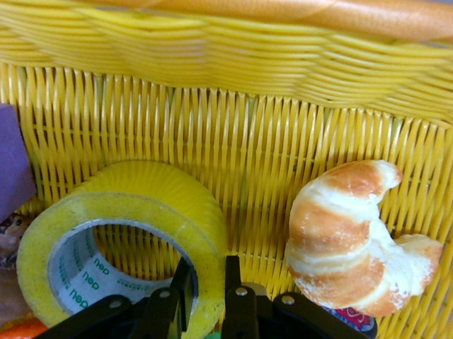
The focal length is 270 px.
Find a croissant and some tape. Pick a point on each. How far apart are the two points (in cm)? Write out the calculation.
Croissant: at (354, 239), depth: about 13.8 cm
Tape: at (120, 239), depth: about 18.8 cm
Offset in the image plane: about 13.8 cm
Depth offset = 18.8 - 13.8 = 5.0 cm
Straight-line distance = sqrt(offset in the image plane^2 + depth offset^2) = sqrt(13.8^2 + 5.0^2) = 14.7 cm
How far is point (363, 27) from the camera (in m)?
0.09
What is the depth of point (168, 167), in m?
0.16
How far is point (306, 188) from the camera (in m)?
0.15
